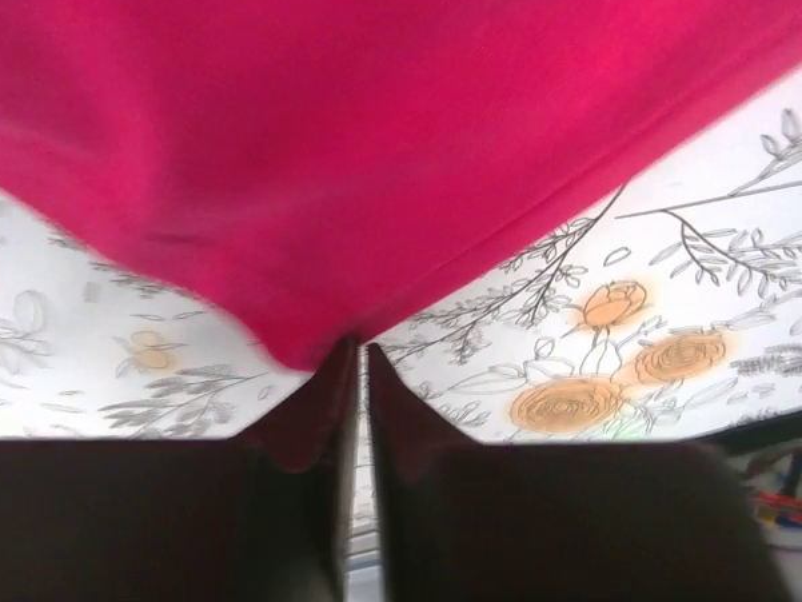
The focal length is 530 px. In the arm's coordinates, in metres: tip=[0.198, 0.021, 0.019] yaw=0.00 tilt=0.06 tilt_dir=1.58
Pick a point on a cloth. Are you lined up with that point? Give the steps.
Cloth: pixel (311, 144)
Spot straight below the gripper: (359, 332)
Error right in the picture ≈ -0.009 m
Error up in the picture ≈ 0.062 m
Picture right, in the arm's axes = (cos(yaw), sin(yaw)) = (cos(0.00), sin(0.00)) = (1.000, 0.000)
Picture up, in the arm's axes = (-sin(yaw), cos(yaw)) = (0.000, 1.000)
Move = error right * picture right + error up * picture up = -0.009 * (1.000, 0.000) + 0.062 * (0.000, 1.000) = (-0.009, 0.062) m
Target = tip + move = (0.198, 0.021) + (-0.009, 0.062) = (0.189, 0.083) m
Distance to move = sqrt((-0.009)^2 + 0.062^2) = 0.063 m
Lined up (within 0.02 m)? 0.063 >= 0.02, so no
